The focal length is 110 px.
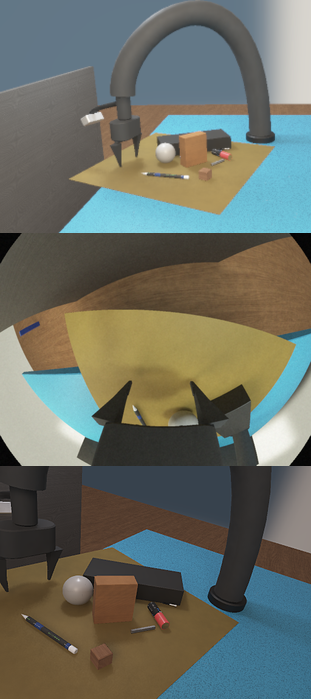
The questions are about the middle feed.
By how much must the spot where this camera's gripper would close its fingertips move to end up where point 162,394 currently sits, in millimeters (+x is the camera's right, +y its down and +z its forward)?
(3, 28, 23)

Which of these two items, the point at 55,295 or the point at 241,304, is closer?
the point at 55,295

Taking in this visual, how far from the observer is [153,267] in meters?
0.725

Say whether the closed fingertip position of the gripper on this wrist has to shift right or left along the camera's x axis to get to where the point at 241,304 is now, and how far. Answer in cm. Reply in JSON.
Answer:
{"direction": "right", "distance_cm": 85.2}

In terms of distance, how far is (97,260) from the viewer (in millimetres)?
328

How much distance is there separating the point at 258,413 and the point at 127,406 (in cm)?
43.2

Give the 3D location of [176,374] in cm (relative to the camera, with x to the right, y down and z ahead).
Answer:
(2.9, 3.3, 14.5)

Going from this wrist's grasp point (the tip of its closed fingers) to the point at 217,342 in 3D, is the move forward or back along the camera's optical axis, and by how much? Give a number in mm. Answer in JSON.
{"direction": "back", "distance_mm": 29}

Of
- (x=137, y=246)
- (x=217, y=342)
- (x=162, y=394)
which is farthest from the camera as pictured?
(x=137, y=246)

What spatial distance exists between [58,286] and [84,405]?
60.9 cm

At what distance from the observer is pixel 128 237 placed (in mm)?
226

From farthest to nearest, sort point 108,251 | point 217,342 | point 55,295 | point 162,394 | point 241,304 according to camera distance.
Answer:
point 241,304 > point 55,295 > point 108,251 > point 162,394 > point 217,342

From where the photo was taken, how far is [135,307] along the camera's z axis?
95.6cm

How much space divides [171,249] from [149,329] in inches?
23.10

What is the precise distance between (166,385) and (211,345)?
8.7 centimetres

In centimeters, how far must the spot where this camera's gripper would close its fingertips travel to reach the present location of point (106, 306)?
106.8

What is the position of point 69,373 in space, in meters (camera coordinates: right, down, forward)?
(-0.183, 0.051, 0.182)

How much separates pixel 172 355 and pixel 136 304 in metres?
0.932

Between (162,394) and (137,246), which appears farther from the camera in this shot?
(137,246)

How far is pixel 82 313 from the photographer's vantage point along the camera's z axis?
4.50 inches

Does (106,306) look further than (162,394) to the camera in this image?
Yes

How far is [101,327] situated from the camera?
12.3cm

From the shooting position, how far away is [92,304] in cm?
96.4

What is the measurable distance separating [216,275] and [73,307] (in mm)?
1549

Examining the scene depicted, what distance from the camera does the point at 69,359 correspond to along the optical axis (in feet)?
4.557

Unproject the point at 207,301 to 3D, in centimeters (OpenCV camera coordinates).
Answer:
(46.7, -43.7, 85.6)

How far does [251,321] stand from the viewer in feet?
2.831
